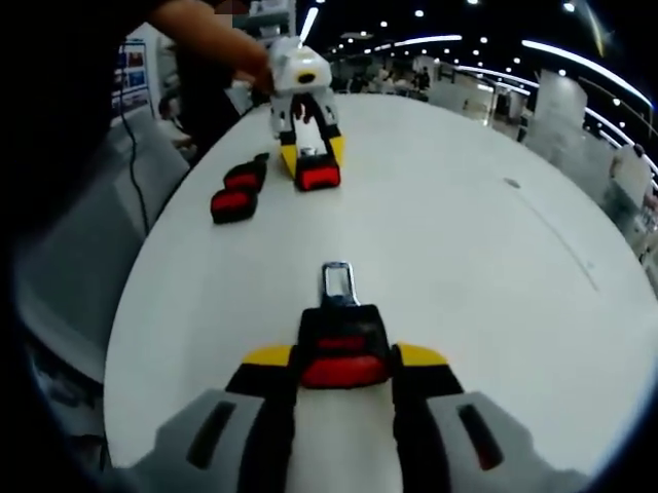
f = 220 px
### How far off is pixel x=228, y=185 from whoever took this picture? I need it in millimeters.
about 238 mm

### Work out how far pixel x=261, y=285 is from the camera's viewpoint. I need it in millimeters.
about 165 mm

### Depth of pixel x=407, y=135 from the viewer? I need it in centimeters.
about 46 cm

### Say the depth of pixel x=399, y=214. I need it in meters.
about 0.22 m

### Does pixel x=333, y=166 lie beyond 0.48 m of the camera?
no

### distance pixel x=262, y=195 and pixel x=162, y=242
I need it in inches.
about 6 in

